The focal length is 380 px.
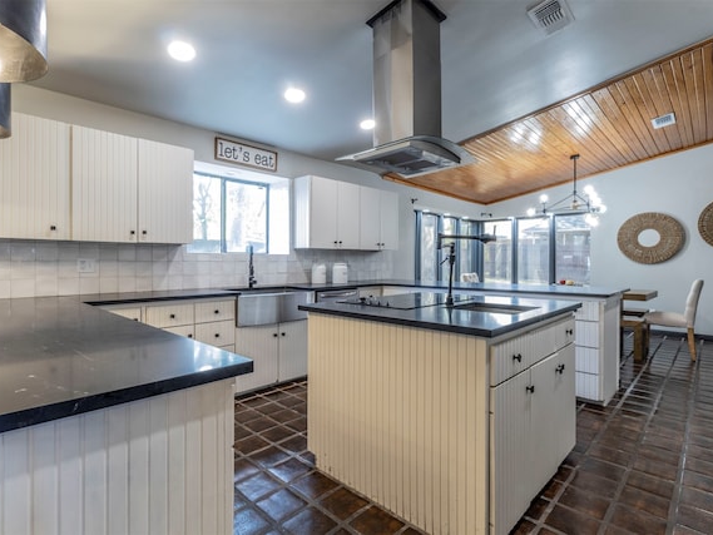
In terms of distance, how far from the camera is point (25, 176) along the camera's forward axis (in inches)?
94.3

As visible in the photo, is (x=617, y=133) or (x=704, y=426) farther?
(x=617, y=133)

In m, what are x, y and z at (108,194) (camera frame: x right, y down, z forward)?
(-1.87, -0.55, 2.78)

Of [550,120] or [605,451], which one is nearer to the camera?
[605,451]

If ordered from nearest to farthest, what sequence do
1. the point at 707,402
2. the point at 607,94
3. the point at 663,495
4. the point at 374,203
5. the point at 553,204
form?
the point at 663,495
the point at 707,402
the point at 607,94
the point at 374,203
the point at 553,204

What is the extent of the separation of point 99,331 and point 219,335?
1.88 metres

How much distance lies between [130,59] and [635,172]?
287 inches

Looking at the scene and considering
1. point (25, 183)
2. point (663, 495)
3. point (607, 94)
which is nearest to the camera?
point (663, 495)

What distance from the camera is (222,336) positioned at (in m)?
3.18

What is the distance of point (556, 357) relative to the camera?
2.13 metres

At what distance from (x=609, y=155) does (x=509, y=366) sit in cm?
576

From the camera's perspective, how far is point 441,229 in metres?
7.11

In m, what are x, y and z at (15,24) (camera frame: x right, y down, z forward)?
(-0.64, -0.46, 0.69)

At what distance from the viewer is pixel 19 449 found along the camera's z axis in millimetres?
687

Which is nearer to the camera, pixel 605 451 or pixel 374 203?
pixel 605 451

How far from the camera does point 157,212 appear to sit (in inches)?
120

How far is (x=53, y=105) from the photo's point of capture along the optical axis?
2.76 metres

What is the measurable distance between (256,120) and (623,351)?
5.30 meters

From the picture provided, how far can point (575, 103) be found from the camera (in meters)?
3.98

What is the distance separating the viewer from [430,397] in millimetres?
1692

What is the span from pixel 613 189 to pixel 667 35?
173 inches

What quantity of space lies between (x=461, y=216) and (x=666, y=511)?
607 centimetres

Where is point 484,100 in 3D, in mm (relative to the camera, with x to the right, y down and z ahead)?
(1173, -1536, 3521)
